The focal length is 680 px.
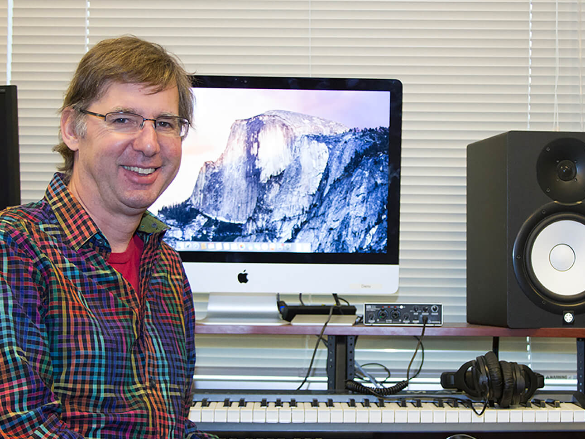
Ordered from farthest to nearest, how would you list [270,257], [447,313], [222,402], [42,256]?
[447,313] > [270,257] > [222,402] > [42,256]

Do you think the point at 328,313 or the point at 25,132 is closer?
the point at 328,313

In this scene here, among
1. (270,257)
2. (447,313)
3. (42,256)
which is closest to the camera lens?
(42,256)

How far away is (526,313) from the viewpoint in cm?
155

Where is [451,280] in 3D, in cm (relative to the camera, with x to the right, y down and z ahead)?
(50, 19, 211)

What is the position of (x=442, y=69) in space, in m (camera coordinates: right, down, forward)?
(0.47, -0.47, 2.12)

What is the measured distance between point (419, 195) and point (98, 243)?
1.25 m

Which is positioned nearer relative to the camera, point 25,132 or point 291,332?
point 291,332

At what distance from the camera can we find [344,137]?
5.70 ft

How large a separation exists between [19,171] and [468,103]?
1.32 metres

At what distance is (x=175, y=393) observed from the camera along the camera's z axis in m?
1.16

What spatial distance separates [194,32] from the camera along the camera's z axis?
213 centimetres

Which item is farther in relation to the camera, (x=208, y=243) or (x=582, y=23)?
(x=582, y=23)

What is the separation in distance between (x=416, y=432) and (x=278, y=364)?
82cm

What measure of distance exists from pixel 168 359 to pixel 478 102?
54.4 inches

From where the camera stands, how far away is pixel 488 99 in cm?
212

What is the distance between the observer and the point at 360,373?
1.88m

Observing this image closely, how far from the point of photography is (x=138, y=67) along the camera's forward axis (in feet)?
3.68

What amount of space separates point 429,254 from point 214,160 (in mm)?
783

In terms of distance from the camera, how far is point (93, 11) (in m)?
2.14

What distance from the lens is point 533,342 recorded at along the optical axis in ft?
6.88

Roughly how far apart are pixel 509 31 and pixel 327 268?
102cm

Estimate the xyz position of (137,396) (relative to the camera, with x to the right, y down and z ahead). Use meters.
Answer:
(-0.24, 0.28, 1.08)
